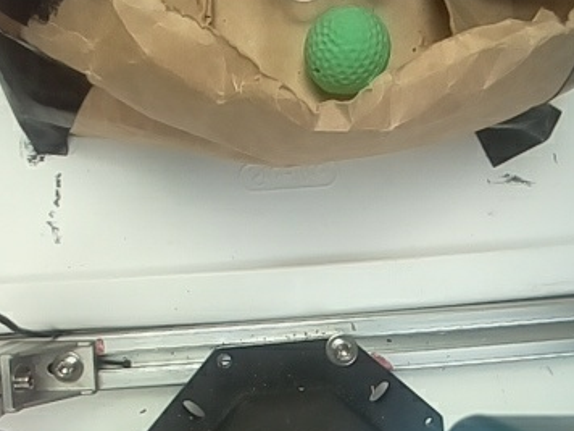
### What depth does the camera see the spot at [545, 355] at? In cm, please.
29.4 centimeters

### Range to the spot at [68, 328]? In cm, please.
27.9 centimeters

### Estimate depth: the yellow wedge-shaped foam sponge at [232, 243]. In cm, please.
Not in this picture

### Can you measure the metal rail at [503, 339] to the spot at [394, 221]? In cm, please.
8.7 centimeters

